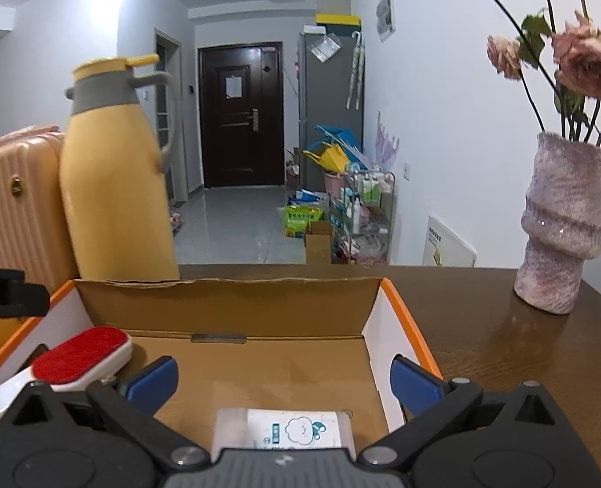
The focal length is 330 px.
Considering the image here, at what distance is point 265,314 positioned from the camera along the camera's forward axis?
310 mm

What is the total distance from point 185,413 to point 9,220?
35.9 cm

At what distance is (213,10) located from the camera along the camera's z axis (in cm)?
348.7

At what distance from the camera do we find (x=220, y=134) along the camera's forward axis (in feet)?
14.377

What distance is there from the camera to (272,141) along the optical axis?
4.429 meters

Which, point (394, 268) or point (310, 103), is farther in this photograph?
point (310, 103)

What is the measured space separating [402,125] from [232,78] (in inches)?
129.33

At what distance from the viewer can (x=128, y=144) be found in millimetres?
324

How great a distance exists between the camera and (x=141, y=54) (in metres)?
2.429

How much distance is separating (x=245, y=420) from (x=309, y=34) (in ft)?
9.816

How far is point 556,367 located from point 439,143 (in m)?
1.178

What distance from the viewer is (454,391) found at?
78 mm

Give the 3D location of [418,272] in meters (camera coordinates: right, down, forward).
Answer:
(0.178, 0.040, 0.471)

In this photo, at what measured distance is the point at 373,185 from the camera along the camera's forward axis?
1.782m

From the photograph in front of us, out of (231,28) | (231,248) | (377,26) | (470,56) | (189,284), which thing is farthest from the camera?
(231,28)

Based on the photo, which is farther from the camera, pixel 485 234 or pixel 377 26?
pixel 377 26

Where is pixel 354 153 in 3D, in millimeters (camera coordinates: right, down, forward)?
(369, -621, 2152)

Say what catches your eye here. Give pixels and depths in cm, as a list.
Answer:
- box (232, 304): 30.6 cm
